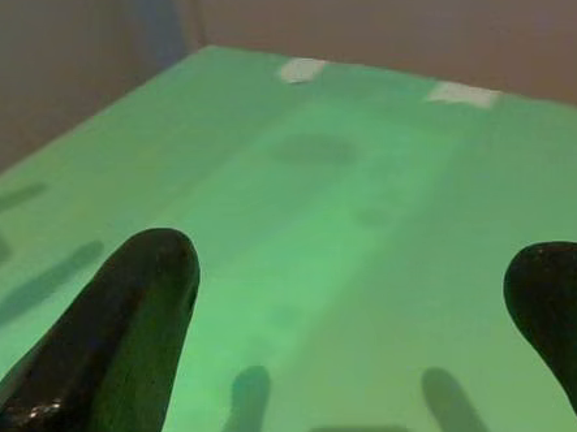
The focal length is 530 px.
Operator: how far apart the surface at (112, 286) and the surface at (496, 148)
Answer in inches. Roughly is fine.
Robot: 12
